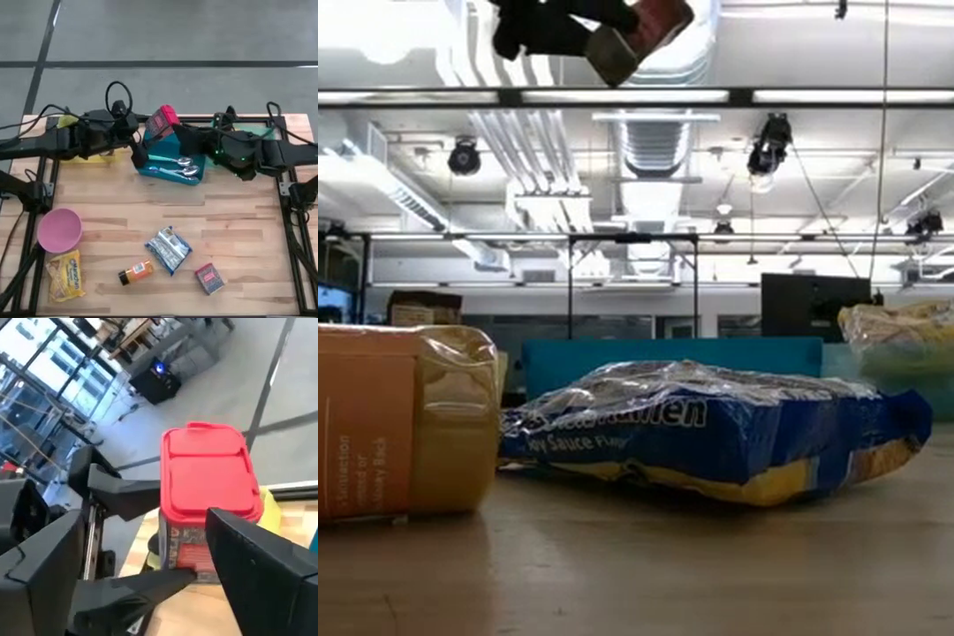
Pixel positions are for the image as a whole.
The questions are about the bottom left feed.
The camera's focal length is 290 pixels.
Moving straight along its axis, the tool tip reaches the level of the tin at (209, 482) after 0.038 metres.
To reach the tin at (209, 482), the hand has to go right.
